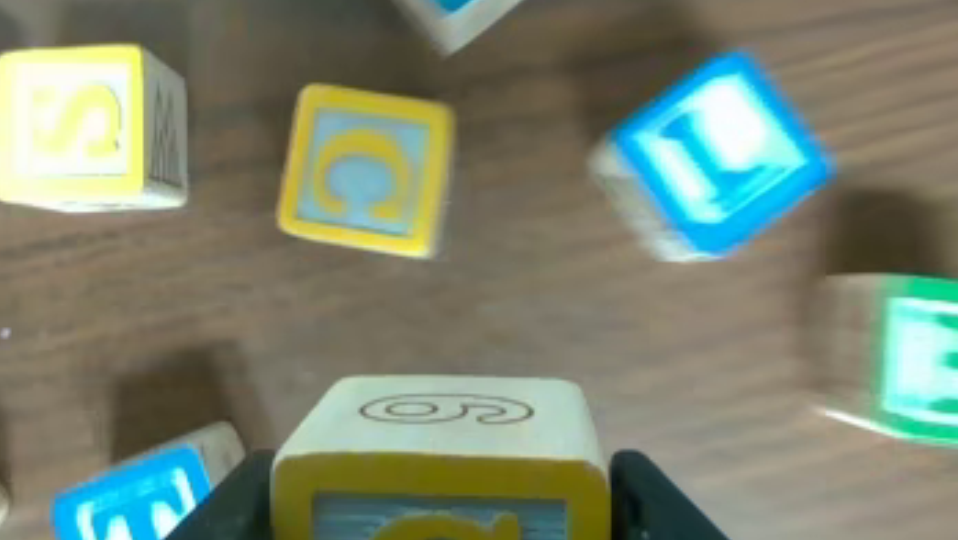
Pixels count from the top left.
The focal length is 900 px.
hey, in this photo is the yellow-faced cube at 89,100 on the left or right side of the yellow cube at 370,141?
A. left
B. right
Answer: A
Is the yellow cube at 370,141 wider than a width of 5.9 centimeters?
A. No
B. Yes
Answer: A
